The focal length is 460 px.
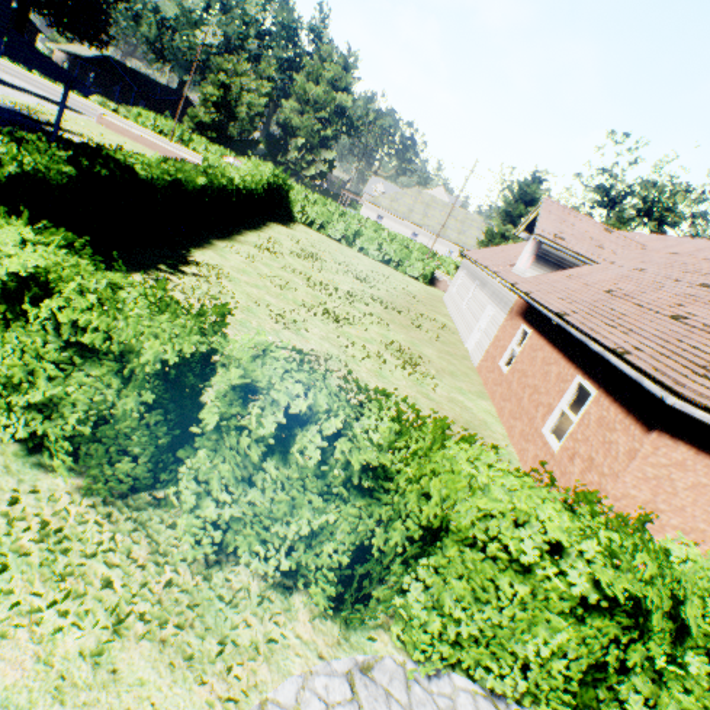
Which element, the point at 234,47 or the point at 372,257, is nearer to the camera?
the point at 372,257

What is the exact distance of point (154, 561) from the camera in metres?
4.75

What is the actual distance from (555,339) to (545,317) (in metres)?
1.50

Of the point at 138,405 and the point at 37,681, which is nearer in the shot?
the point at 37,681

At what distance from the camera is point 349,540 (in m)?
4.76

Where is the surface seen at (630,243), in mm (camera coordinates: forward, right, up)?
(18467, 10884, 4523)

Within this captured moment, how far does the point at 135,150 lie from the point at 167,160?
19.1 metres

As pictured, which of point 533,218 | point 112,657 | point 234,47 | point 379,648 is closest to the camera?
point 112,657

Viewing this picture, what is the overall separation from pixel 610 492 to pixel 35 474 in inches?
335

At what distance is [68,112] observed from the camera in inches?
1315

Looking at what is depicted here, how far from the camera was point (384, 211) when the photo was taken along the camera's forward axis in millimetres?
58598

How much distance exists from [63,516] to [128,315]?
6.92ft

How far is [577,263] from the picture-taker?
18.1 metres

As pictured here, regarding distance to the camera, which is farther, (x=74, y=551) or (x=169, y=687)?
(x=74, y=551)

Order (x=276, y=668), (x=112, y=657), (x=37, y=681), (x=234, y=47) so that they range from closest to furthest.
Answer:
(x=37, y=681) < (x=112, y=657) < (x=276, y=668) < (x=234, y=47)

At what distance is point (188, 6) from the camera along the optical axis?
7363 cm

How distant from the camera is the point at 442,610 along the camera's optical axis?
5.03 meters

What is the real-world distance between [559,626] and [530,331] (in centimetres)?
1102

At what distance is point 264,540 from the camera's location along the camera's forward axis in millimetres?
4910

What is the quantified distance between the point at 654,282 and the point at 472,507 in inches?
473

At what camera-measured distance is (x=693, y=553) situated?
201 inches

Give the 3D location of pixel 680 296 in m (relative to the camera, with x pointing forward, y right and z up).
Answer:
(11.66, 7.99, 1.50)

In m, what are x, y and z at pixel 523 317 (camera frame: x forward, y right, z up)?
(15.87, 5.67, 1.37)
